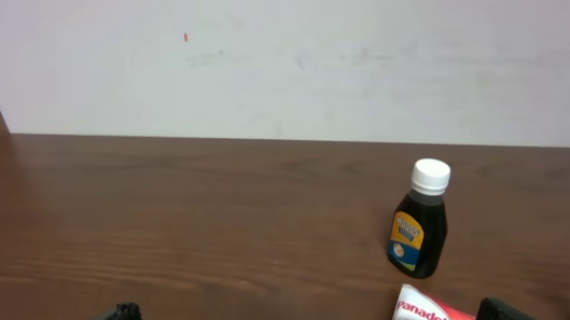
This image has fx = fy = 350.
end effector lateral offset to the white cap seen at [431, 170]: 0.107 m right
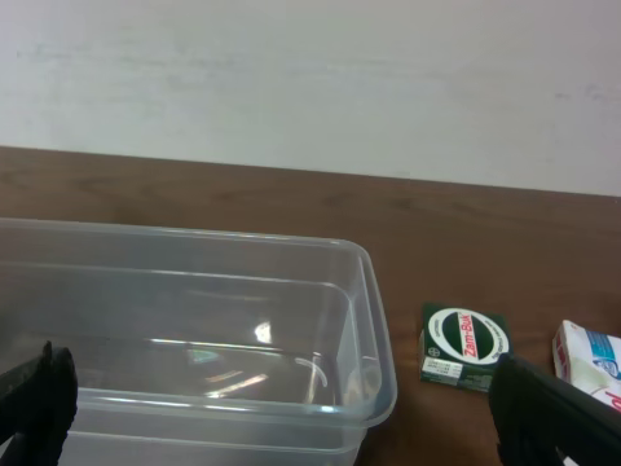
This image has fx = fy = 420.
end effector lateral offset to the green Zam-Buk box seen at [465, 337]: 0.131 m right
